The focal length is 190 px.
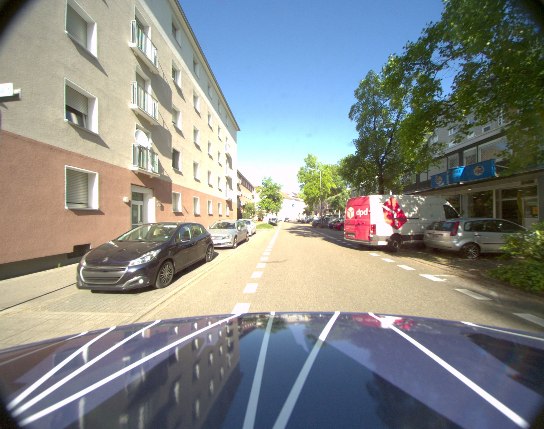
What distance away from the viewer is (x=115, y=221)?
794 centimetres

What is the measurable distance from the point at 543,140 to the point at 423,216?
4.03m

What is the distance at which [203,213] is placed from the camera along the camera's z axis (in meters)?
16.6

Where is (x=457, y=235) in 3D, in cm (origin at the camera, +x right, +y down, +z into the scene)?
(662, 66, 685)

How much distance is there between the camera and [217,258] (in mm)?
8109

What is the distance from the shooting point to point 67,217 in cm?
617

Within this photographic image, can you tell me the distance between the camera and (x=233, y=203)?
26.7 meters

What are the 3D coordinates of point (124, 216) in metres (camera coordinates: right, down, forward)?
(-6.52, 0.01, 8.36)

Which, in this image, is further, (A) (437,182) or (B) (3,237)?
(A) (437,182)

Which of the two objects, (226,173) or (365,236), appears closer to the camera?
(365,236)

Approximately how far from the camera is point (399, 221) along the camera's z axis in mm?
8333

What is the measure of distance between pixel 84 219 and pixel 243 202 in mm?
43033

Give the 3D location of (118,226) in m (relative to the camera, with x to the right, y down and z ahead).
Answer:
(-6.52, 0.41, 8.02)

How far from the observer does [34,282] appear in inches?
200

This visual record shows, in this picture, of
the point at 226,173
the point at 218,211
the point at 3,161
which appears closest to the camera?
the point at 3,161

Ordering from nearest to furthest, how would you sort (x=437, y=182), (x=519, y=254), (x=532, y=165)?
(x=519, y=254)
(x=532, y=165)
(x=437, y=182)

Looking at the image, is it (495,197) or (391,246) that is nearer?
(391,246)

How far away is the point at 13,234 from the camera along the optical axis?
4826mm

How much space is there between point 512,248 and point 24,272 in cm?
1271

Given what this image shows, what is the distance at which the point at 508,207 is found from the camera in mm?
18944

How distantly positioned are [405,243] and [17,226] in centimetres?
1297

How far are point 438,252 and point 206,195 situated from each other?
16210 millimetres

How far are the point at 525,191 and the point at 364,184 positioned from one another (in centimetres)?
889
